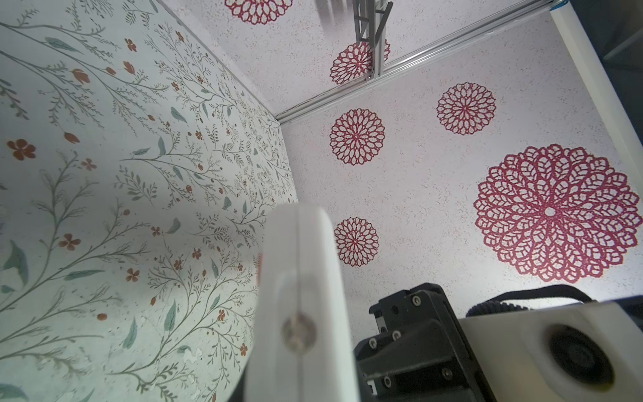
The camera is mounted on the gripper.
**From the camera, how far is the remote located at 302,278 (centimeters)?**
Approx. 6 centimeters

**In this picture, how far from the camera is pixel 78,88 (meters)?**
Approx. 0.24 meters

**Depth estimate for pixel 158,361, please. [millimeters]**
Approx. 241 millimeters

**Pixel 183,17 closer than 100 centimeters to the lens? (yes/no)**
Yes

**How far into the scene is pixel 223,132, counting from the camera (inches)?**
Approx. 19 inches

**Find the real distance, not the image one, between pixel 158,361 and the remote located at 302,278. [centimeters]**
Approx. 28 centimeters

